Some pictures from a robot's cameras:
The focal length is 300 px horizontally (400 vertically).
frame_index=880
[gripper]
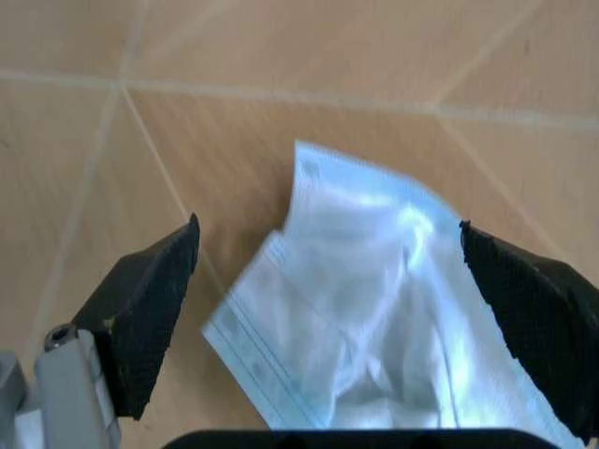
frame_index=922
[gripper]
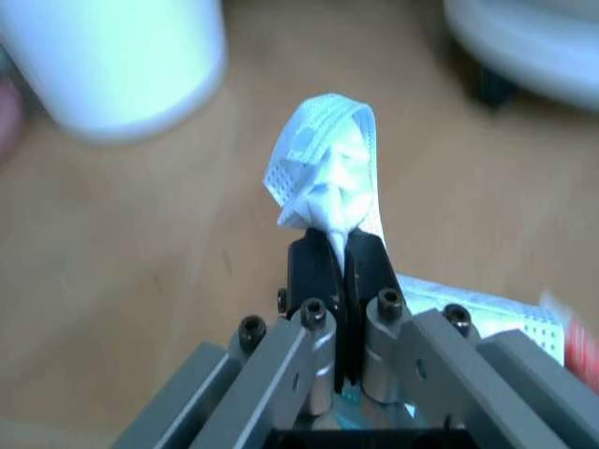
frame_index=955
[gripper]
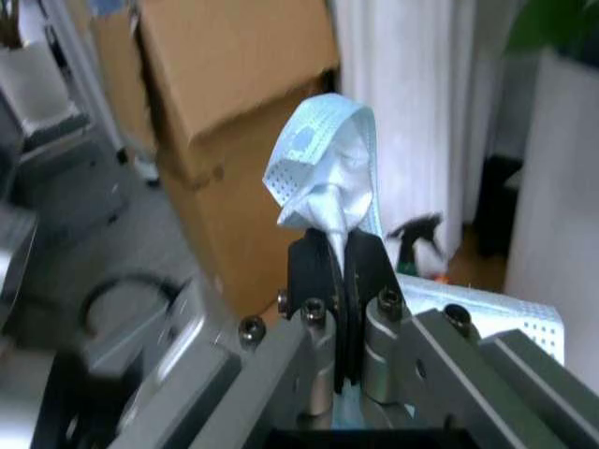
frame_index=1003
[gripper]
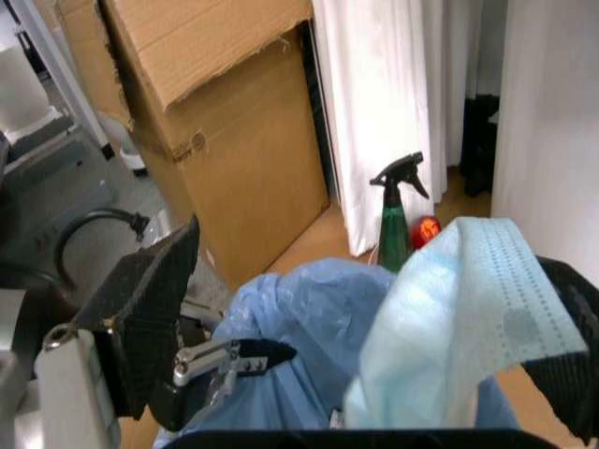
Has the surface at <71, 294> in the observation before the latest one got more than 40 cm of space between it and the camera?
yep
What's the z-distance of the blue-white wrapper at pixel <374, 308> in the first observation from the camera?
15.1 cm
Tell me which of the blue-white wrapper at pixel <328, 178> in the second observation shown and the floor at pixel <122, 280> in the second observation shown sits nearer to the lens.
the blue-white wrapper
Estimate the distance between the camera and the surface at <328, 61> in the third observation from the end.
58.6 cm
